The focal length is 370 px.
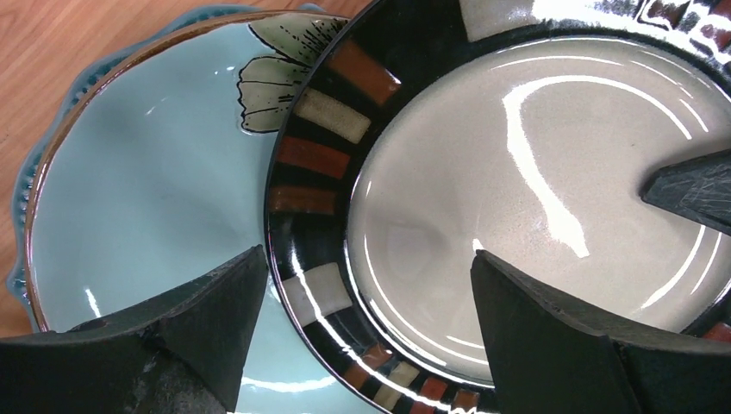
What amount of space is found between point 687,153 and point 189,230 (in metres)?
0.191

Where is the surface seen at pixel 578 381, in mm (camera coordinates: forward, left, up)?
(73, -41, -34)

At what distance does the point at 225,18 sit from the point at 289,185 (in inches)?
2.38

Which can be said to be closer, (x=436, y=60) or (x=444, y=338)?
(x=436, y=60)

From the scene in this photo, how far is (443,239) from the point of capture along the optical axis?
159 mm

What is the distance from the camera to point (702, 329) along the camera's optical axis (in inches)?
6.35

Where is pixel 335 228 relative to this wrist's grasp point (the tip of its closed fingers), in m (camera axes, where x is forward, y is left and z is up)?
(0.008, 0.014, 0.010)

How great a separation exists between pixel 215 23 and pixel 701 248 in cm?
20.6

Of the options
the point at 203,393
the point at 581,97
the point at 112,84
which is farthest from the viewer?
the point at 581,97

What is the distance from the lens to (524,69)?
132 mm

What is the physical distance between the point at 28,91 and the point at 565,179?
0.218 metres

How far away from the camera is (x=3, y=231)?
0.514ft

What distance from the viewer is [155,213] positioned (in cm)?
13.1

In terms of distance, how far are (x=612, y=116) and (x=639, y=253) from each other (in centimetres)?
6.1

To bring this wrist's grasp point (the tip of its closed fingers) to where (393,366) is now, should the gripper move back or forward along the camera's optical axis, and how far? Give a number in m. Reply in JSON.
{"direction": "forward", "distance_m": 0.029}

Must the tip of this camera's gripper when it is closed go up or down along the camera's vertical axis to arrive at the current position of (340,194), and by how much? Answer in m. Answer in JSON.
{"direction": "up", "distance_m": 0.024}

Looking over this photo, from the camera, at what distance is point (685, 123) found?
0.447 ft

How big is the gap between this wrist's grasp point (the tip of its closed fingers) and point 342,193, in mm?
27

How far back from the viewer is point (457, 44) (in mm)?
126

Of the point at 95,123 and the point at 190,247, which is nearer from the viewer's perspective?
the point at 95,123

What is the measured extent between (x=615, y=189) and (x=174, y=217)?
0.169 metres

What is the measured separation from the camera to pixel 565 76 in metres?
0.133

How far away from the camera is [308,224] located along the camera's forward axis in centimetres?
15.3

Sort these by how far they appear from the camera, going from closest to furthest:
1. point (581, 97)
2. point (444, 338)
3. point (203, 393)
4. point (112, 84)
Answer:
point (203, 393)
point (112, 84)
point (581, 97)
point (444, 338)

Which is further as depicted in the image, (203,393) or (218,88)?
(218,88)

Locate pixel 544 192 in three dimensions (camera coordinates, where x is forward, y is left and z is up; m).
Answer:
(0.149, -0.069, 0.007)

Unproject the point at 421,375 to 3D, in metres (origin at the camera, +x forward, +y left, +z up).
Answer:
(0.180, -0.024, -0.080)
